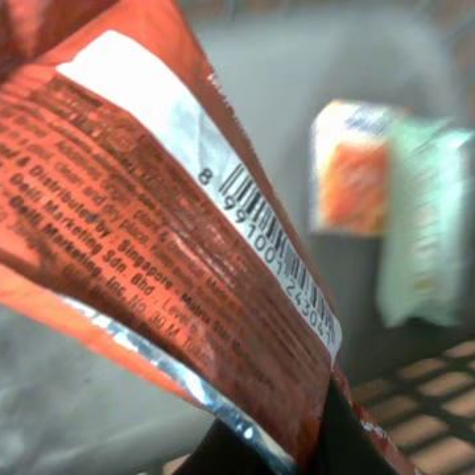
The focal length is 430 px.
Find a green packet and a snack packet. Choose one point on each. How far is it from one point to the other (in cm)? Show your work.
Green packet: at (430, 173), depth ≈ 25.3 cm
Snack packet: at (351, 124), depth ≈ 24.8 cm
Gap across the image ≈ 5.5 cm
Depth gap = 25.3 − 24.8 = 0.5 cm
Total distance = √(gap across the image² + depth gap²) = √(5.5² + 0.5²) = 5.5 cm
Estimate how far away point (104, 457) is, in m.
0.230
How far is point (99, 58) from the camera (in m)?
0.067
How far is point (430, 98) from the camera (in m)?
0.288
